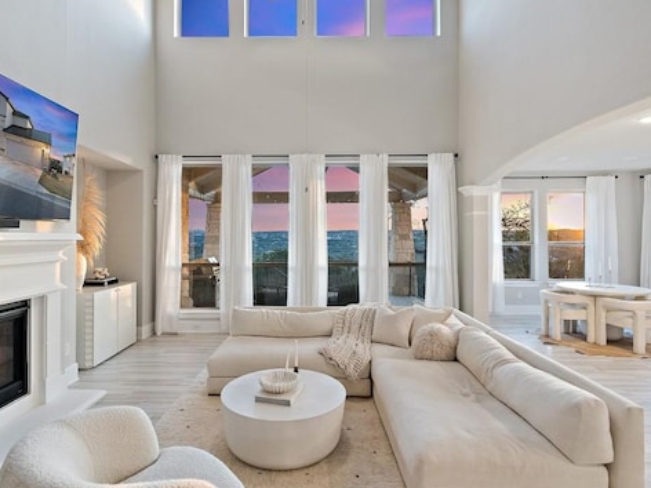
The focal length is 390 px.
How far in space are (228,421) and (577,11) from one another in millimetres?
3839

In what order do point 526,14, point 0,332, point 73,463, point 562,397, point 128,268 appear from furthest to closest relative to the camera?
point 128,268, point 526,14, point 0,332, point 562,397, point 73,463

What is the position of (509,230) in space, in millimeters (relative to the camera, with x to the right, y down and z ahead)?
(3410, -247, 7404)

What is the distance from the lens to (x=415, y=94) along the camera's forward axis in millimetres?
5882

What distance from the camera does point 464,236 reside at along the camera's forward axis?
5784 millimetres

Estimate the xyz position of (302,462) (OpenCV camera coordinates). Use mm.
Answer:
(-137, 1264, 2252)

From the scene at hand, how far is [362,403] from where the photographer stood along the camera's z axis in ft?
10.6

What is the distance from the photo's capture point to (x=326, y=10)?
19.3ft

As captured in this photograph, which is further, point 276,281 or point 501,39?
point 276,281

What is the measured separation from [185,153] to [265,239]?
1.77 m

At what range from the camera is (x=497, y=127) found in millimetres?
4489

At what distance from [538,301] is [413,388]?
5650mm

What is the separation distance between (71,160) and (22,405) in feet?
6.79

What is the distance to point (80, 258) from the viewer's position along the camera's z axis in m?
4.06

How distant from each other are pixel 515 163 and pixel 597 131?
1058 mm

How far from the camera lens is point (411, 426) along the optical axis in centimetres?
212

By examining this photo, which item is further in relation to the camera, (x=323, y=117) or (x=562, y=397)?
(x=323, y=117)

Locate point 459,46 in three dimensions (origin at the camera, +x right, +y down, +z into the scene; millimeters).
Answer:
(1987, -2949, 5840)

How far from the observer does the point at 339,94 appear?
229 inches

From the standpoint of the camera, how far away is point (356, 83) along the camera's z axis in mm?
5841

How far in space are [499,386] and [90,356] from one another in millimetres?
3936

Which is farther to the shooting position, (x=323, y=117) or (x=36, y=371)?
(x=323, y=117)

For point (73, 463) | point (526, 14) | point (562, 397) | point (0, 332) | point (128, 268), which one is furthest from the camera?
point (128, 268)
